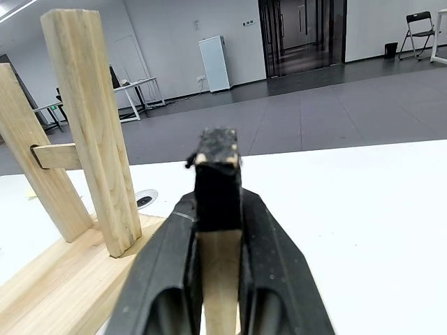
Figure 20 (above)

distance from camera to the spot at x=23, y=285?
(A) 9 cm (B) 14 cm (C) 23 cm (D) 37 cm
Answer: C
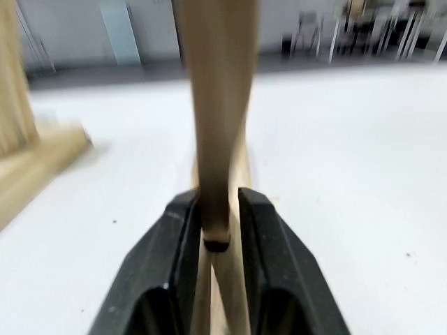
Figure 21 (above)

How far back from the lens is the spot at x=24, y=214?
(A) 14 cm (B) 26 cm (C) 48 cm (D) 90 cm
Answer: A
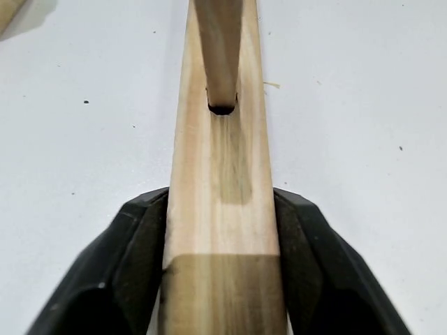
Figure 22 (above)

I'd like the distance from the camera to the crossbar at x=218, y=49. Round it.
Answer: 7 cm.
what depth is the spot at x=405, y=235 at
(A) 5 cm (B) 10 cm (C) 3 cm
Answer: B
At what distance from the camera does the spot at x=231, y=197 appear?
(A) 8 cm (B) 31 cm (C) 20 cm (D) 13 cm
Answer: A
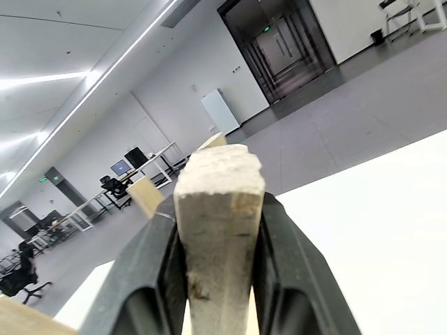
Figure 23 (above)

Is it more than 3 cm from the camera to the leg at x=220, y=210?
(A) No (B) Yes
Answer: B
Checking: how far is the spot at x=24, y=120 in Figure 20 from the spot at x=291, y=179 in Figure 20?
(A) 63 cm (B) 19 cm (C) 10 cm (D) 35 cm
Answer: D
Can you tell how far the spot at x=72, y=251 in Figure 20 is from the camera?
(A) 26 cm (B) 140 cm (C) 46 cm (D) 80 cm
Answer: A
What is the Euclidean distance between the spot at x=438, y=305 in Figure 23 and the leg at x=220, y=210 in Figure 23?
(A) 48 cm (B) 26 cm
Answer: B
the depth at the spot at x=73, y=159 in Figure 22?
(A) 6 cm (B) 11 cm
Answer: B
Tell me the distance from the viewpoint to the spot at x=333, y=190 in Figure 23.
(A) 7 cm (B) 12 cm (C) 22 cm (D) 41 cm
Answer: D
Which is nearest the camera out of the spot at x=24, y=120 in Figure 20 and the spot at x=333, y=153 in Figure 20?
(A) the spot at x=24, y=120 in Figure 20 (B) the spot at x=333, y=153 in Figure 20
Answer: A
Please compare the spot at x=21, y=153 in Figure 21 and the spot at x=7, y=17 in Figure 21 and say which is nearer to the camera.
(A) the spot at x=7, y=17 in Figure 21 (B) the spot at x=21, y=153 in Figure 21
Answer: A
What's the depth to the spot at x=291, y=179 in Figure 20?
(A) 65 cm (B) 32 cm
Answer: B
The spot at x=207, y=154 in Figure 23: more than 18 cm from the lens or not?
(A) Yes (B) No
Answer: B
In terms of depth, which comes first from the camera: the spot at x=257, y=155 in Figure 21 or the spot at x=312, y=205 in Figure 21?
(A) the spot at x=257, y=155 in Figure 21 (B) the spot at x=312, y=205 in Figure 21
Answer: B
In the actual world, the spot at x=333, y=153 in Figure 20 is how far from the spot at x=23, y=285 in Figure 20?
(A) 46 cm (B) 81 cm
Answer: A
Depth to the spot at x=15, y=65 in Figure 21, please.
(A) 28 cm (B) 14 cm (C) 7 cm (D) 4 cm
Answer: B
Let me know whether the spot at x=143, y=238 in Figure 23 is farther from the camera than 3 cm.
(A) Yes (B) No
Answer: A
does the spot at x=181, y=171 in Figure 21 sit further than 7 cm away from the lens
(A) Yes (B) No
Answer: A
